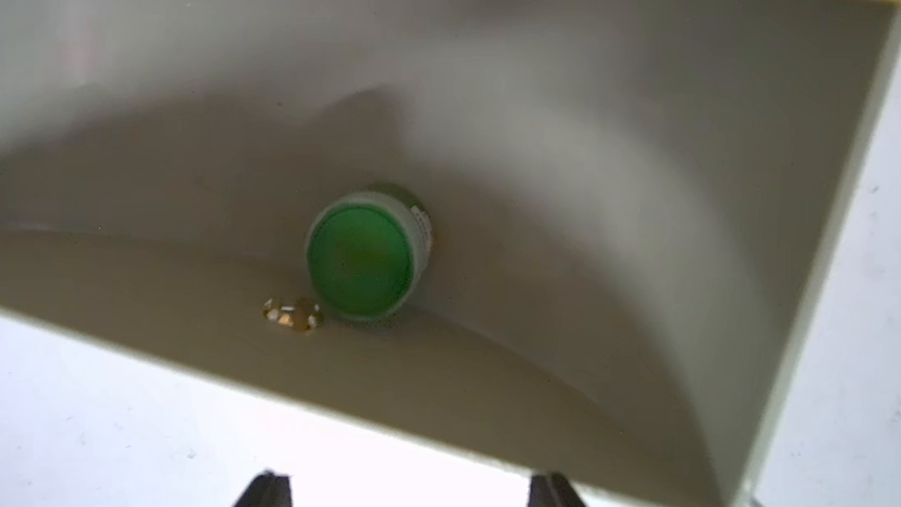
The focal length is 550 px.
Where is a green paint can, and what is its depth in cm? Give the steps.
Position in the image: (370, 235)
Edge pixels: (351, 193), (391, 313)
Apparent size = √((391 − 351)² + (313 − 193)²) = 126 px
Real size ≈ 3.3 cm
Distance from the camera = focal length × real size / apparent size = 550 × 3.3 / 126 = 14.4 cm
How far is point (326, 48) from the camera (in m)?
0.183
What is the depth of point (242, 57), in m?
0.186
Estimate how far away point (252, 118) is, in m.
0.188
